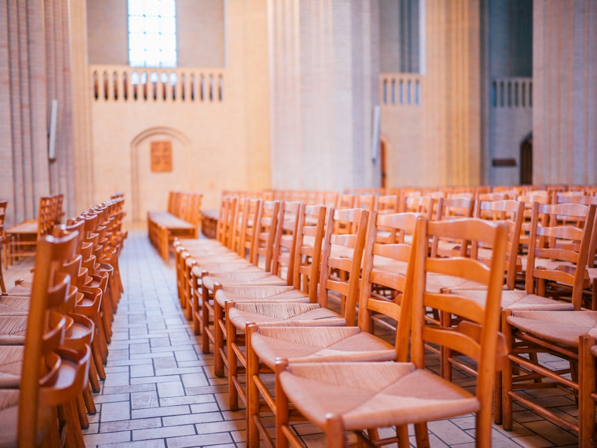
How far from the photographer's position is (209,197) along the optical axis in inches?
721

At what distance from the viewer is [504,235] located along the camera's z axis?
5.28 ft

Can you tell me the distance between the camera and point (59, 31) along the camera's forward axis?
461 inches

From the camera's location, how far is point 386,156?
731 inches

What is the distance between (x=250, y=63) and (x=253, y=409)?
1657 cm

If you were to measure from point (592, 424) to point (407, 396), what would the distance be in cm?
95

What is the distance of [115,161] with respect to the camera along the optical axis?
17.4 metres

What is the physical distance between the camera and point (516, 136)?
19.6 m

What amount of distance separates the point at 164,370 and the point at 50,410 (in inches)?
77.2

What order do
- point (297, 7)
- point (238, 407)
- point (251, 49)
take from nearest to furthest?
point (238, 407)
point (297, 7)
point (251, 49)

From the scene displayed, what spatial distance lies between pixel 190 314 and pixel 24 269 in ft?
13.5

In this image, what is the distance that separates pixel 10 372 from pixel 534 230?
105 inches

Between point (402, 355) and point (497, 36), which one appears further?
point (497, 36)

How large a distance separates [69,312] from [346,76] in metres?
11.5

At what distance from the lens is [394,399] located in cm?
166

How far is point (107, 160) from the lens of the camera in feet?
57.0

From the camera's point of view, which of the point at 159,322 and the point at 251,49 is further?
the point at 251,49

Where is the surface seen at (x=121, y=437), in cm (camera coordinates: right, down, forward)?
(-80, 96, 258)

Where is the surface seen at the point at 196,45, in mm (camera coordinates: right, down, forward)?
(-3600, -6301, 20193)

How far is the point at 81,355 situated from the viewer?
1.74 meters

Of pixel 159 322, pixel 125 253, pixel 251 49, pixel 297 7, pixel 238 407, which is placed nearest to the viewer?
pixel 238 407

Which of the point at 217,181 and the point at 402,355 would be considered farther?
the point at 217,181

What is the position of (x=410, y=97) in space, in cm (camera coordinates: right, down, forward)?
(362, -410, 1853)
